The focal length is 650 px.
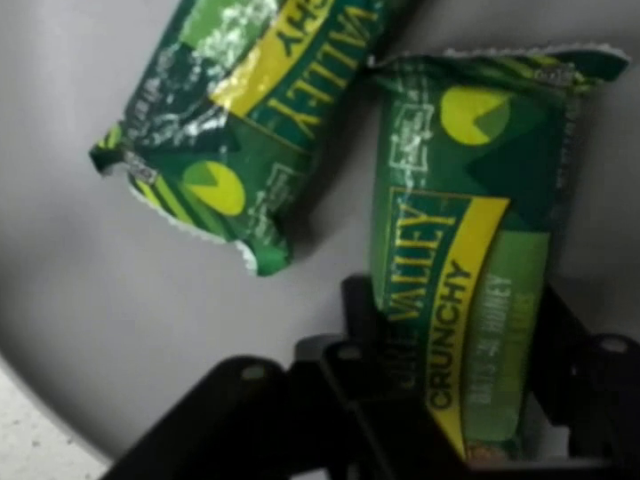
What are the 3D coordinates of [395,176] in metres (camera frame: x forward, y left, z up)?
(0.134, -0.016, 0.013)

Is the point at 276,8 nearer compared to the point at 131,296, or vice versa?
the point at 276,8

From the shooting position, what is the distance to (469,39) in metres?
0.15

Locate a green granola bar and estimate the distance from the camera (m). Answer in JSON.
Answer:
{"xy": [462, 176], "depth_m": 0.131}

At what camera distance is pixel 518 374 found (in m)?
0.14

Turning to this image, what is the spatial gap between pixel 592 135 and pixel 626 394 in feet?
0.26

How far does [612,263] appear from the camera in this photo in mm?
167

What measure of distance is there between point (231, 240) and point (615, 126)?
0.10 m

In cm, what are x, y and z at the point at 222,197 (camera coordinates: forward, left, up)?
(13.8, 2.1, 0.9)

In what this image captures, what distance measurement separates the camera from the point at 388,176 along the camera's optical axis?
5.33 inches

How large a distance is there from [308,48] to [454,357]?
0.239 ft

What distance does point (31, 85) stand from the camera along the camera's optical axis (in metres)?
0.15

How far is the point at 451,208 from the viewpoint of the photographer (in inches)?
5.24

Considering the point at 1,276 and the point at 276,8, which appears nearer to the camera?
the point at 276,8

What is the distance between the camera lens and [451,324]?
141 millimetres

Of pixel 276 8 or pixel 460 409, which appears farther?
pixel 460 409

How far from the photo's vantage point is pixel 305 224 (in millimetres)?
164

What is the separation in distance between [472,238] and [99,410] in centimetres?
10.5
